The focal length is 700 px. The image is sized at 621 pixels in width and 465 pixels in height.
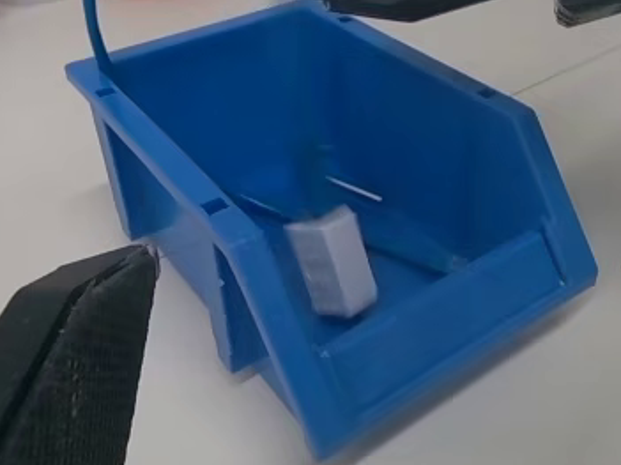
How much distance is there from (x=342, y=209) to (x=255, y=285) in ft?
0.234

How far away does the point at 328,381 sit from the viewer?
0.634ft

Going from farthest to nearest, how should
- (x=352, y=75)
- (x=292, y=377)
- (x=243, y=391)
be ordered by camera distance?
(x=352, y=75) → (x=243, y=391) → (x=292, y=377)

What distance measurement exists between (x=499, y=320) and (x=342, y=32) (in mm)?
146

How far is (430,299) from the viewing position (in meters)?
0.210

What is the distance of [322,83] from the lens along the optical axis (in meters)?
0.323

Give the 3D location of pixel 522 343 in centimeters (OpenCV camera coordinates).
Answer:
(7.6, 4.0, 24.8)

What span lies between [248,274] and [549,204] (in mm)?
108

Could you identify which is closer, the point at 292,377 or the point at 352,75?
the point at 292,377

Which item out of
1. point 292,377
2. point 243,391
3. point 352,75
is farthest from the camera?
point 352,75

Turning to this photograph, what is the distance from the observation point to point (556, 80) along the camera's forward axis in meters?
0.404

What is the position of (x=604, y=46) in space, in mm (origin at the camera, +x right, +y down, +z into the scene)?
(190, -121, 439)

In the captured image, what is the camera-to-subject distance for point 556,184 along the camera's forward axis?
0.766ft

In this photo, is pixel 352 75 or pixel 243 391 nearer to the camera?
pixel 243 391

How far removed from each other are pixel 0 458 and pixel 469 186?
223 mm

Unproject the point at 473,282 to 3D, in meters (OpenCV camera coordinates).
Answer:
(0.051, 0.015, 0.216)

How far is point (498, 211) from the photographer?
0.835 feet

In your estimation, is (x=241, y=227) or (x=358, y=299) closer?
(x=241, y=227)

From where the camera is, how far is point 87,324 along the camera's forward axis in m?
0.079

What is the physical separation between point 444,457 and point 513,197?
92 millimetres

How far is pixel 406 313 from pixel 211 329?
86 mm

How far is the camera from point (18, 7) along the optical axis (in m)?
0.554

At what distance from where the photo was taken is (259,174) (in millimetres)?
330
